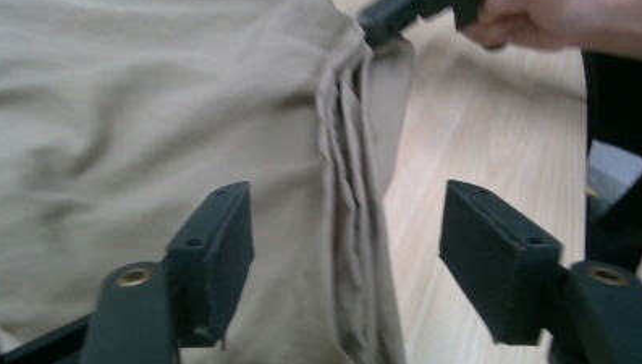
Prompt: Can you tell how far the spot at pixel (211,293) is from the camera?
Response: 2.7 inches

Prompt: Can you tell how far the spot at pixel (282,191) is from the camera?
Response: 7.2 inches

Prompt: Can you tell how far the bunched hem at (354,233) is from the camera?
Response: 7.3 inches

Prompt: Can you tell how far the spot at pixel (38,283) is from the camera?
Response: 4.1 inches

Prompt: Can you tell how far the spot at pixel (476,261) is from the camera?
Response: 3.2 inches

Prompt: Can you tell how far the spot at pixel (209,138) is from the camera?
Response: 7.4 inches

